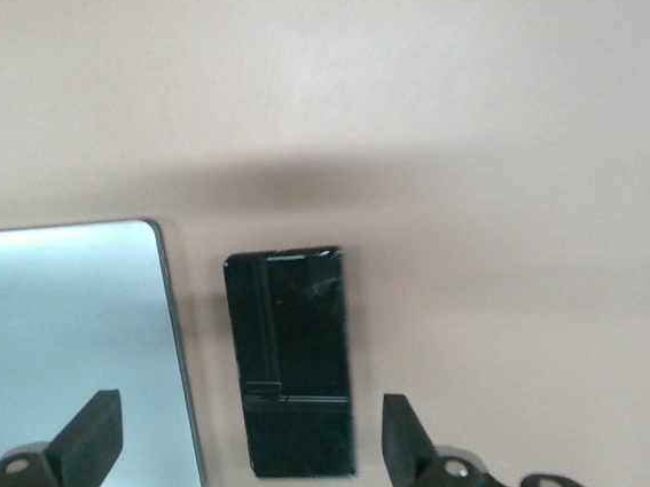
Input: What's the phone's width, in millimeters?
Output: 68mm
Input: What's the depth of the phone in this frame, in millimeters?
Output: 277mm
